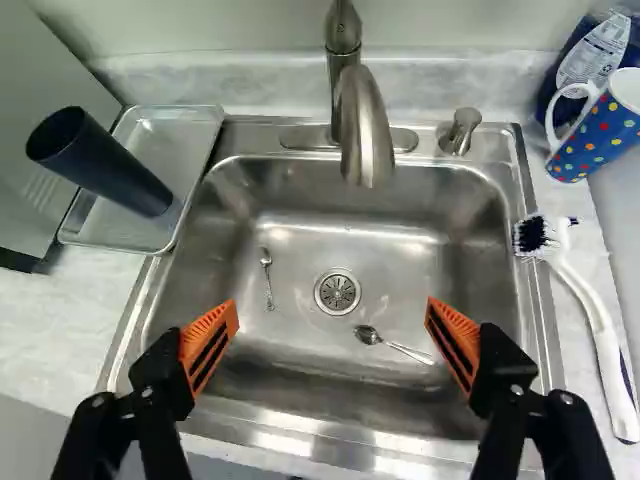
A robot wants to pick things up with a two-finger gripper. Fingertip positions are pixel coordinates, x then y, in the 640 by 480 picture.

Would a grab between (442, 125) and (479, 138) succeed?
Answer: Yes

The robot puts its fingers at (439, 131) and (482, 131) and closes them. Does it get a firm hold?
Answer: Yes

